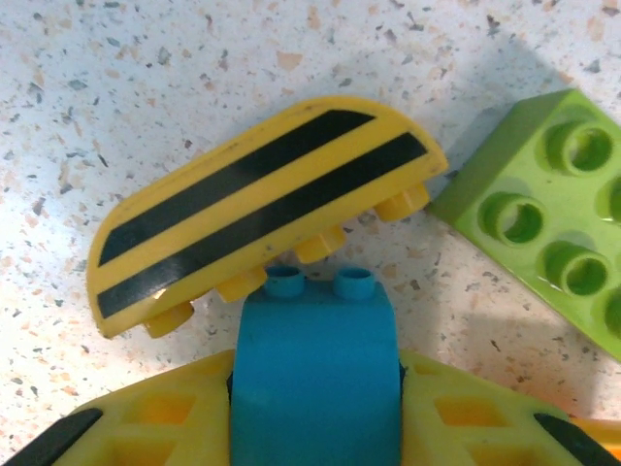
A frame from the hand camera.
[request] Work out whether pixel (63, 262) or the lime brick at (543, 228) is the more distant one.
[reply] pixel (63, 262)
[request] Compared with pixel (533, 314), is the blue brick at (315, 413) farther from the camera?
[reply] nope
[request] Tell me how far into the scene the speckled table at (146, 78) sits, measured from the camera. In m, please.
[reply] 0.085 m
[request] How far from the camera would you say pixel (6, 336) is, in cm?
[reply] 10.0 cm
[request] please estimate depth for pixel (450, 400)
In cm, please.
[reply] 6.8 cm
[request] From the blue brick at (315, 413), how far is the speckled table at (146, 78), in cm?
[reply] 7.9 cm
